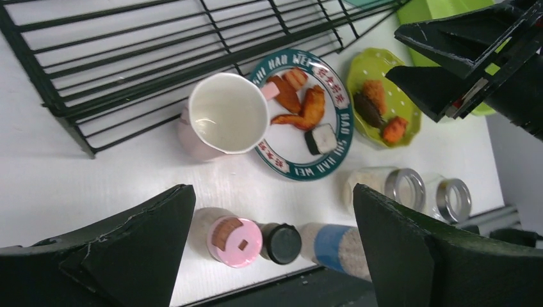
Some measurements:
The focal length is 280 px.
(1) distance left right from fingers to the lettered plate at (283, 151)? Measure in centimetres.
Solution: 1.4 centimetres to the right, approximately.
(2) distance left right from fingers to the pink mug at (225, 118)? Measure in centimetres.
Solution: 6.1 centimetres to the left, approximately.
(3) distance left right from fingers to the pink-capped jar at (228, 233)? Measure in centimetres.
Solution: 4.2 centimetres to the left, approximately.
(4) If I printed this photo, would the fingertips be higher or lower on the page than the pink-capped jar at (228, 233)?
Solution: In the photo, the fingertips appear higher than the pink-capped jar at (228, 233).
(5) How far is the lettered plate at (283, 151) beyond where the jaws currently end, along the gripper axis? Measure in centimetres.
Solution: Roughly 18.9 centimetres ahead of the tips.
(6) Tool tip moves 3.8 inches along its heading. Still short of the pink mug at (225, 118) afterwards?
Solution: Yes
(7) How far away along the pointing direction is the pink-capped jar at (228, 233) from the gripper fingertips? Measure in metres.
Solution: About 0.028 metres along the axis.
